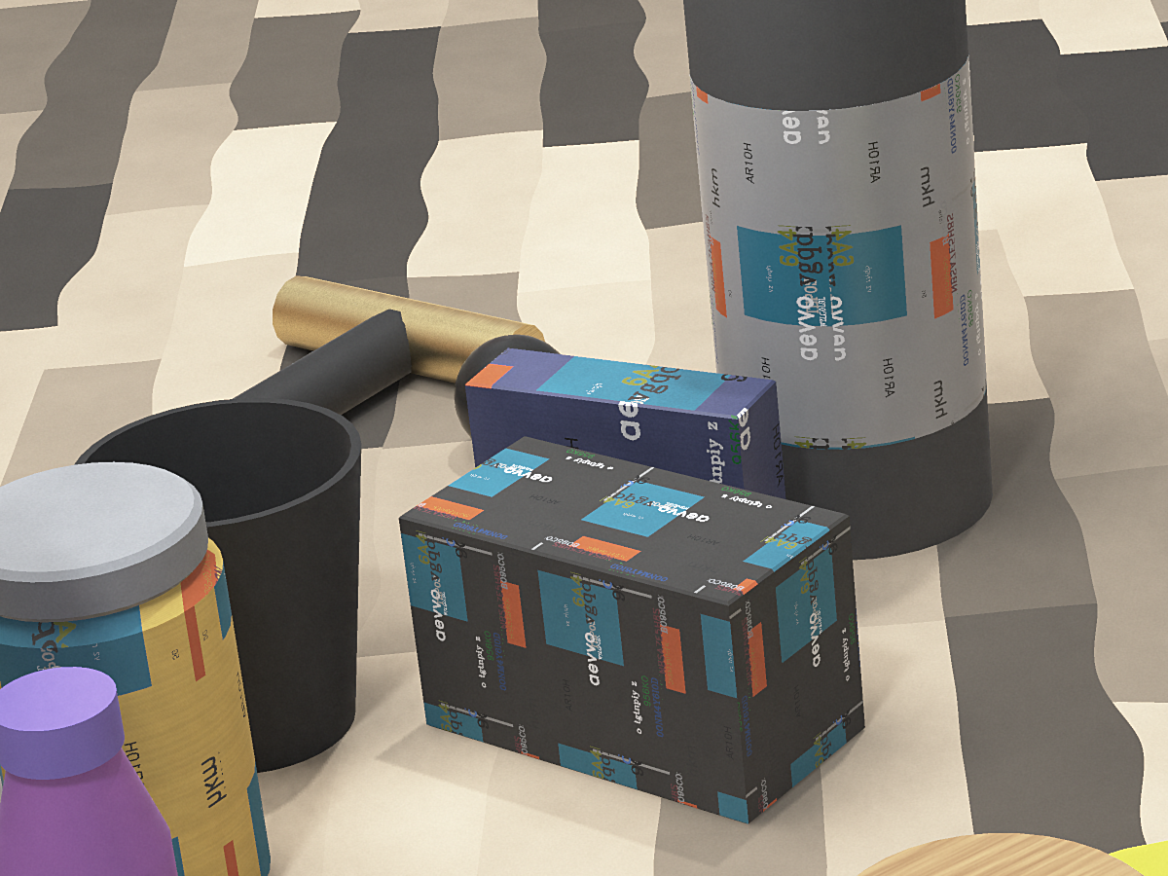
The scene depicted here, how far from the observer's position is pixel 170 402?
1314 mm

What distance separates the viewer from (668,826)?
1.013 metres

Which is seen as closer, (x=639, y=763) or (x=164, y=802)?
(x=164, y=802)

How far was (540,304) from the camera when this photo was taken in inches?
53.67

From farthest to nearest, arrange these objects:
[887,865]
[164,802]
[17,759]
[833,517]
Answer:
[833,517]
[164,802]
[17,759]
[887,865]

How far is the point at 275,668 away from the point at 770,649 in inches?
5.91

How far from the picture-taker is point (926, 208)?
1104mm

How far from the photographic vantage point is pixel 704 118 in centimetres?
111.1

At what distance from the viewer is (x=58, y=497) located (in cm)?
96.6

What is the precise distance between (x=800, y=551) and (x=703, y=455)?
96 mm

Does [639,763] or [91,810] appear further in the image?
[639,763]

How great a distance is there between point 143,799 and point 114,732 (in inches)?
0.84

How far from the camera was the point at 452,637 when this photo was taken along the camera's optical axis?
105.4 cm

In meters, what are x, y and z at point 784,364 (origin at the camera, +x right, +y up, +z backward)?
(0.063, 0.023, -1.125)

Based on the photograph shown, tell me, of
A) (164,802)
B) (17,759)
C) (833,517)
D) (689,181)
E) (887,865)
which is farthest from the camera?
(689,181)

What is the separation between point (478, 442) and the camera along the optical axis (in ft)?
3.709

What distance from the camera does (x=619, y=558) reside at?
3.309 ft

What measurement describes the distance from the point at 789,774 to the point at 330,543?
0.150 m

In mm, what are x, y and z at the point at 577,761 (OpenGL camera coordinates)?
(-2, -95, -1042)

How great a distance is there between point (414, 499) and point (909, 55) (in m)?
0.251

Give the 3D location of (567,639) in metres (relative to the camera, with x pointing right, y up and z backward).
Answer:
(-0.005, -0.058, -1.024)

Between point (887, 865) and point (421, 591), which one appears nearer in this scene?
point (887, 865)

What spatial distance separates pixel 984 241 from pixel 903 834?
42.8 centimetres
